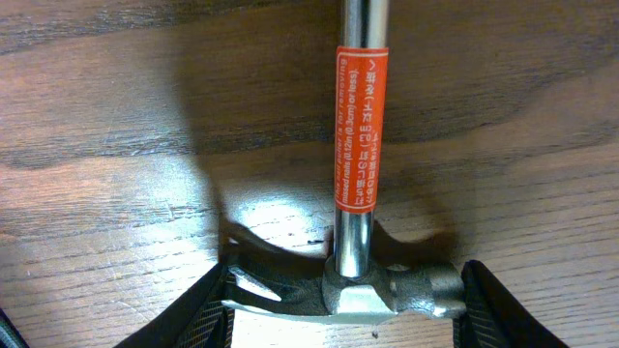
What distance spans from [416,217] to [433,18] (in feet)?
0.17

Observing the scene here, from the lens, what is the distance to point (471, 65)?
2.74 inches

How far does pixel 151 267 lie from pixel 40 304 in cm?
4.1

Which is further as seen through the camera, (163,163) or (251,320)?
(251,320)

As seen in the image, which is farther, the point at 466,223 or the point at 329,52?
the point at 466,223

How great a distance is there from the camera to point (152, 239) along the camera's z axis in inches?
3.49

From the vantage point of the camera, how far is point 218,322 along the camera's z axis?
0.269 feet

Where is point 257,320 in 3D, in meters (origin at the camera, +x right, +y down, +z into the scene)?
(-0.017, 0.051, 0.108)

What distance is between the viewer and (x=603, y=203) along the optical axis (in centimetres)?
9.0

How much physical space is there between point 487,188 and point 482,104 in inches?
0.99

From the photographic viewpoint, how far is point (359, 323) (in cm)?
9.0

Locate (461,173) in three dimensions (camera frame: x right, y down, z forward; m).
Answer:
(0.041, 0.000, 0.083)

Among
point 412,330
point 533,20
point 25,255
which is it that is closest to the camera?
point 533,20

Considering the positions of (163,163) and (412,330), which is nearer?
(163,163)

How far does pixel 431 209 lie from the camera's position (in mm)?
88

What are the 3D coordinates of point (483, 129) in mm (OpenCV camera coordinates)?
(44, -11, 77)

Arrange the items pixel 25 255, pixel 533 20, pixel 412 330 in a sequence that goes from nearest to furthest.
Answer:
pixel 533 20 → pixel 25 255 → pixel 412 330

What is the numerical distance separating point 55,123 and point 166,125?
1.00 inches

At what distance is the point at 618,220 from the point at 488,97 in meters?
0.06

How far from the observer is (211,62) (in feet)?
0.22

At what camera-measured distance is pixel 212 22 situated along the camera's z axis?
0.06 m

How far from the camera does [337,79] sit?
0.07 m

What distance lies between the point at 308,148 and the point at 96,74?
4.9cm
